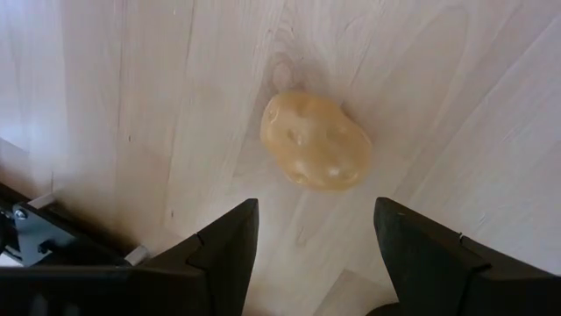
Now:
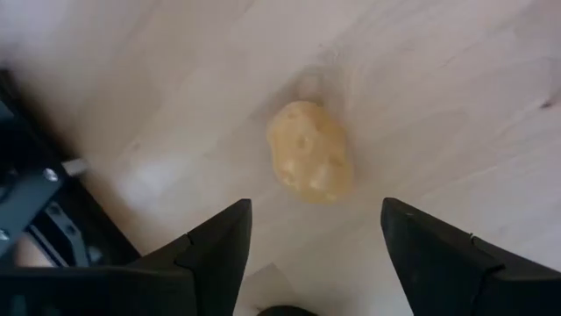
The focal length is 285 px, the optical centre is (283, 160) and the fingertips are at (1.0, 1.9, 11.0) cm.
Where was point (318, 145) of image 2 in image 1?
[309, 130]
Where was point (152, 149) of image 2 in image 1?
[184, 211]
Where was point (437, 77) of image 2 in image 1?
out of view
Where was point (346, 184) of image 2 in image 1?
[367, 155]
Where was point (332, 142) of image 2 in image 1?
[323, 120]
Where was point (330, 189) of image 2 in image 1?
[349, 167]
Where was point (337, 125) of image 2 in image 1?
[325, 99]
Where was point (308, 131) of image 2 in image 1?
[292, 122]
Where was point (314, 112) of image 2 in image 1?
[290, 101]
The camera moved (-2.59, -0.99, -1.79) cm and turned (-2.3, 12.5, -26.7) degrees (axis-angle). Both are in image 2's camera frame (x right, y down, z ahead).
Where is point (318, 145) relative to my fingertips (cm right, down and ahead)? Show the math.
Match in image 1: (309, 130)
Lens distortion: small
Without the rotation = (309, 130) rotated by (2.3, -12.5, 26.7) degrees = (262, 119)
Shift in x = 262 - 318 = -56 px
Pixels from centre = 262 - 283 = -21 px
Depth = (focal length * move right - pixels from centre * move ahead) / shift = (285 * (-2.59) - (-21) * (-1.79)) / (-56) = (-738.15 - 37.59) / (-56) = -775.74 / (-56) = 13.9 cm
Right of the camera = (x - centre x) * depth / focal length = (318 - 283) * 13.9 / 285 = 1.7 cm
Down from the camera = (y - centre y) * depth / focal length = (145 - 160) * 13.9 / 285 = -0.7 cm
Offset = (right, down, depth) - fingertips = (1.7, -0.7, 13.9) - (1.0, 1.9, 11.0) = (0.7, -2.6, 2.9) cm
Between the fingers? no
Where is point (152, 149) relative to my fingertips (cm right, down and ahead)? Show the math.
Match in image 1: (184, 211)
Lens distortion: small
Without the rotation = (184, 211) rotated by (2.3, -12.5, 26.7) degrees = (98, 134)
Shift in x = 98 - 152 = -54 px
Pixels from centre = 98 - 283 = -185 px
Depth = (focal length * move right - pixels from centre * move ahead) / shift = (285 * (-2.59) - (-185) * (-1.79)) / (-54) = (-738.15 - 331.15) / (-54) = -1069.3 / (-54) = 19.8 cm
Right of the camera = (x - centre x) * depth / focal length = (152 - 283) * 19.8 / 285 = -9.1 cm
Down from the camera = (y - centre y) * depth / focal length = (149 - 160) * 19.8 / 285 = -0.8 cm
Offset = (right, down, depth) - fingertips = (-9.1, -0.8, 19.8) - (1.0, 1.9, 11.0) = (-10.1, -2.7, 8.8) cm
Between the fingers? no
